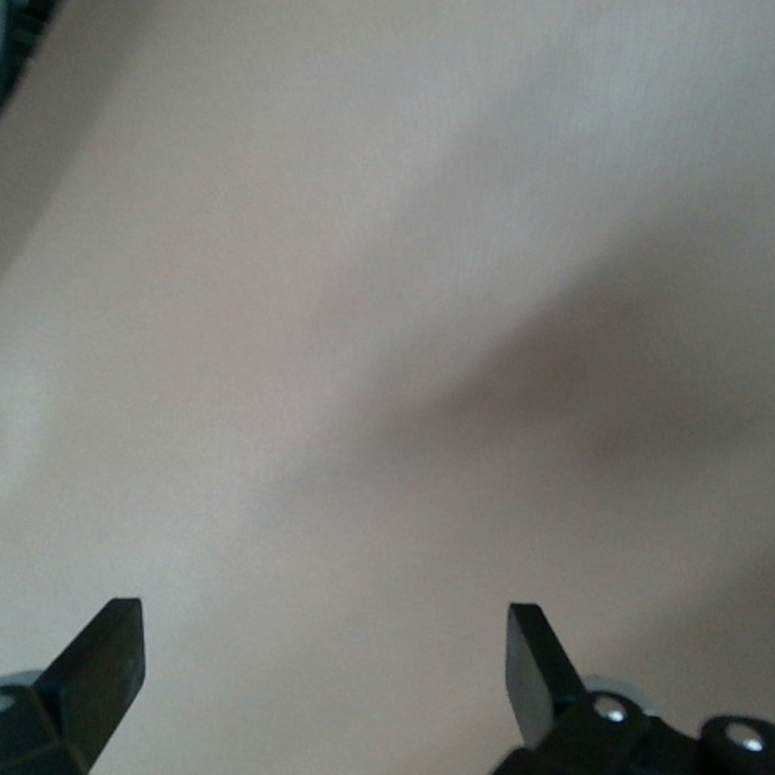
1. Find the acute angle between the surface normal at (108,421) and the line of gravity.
Approx. 0 degrees
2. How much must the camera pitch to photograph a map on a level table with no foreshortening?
Approx. 23 degrees
